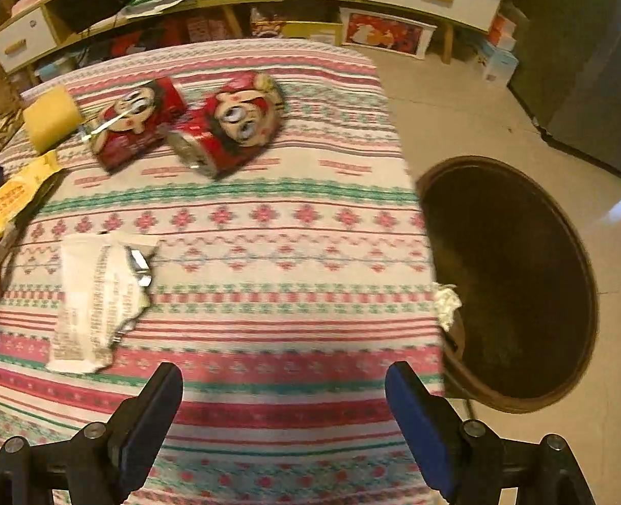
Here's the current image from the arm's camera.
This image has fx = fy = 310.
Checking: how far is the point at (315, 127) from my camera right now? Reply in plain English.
The photo places the point at (315, 127) at a depth of 0.249 m.

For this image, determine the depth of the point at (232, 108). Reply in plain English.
Relative to the camera, the point at (232, 108) sits at a depth of 0.194 m.

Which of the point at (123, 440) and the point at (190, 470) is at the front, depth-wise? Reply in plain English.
Of the point at (123, 440) and the point at (190, 470), the one in front from the camera's view is the point at (123, 440).

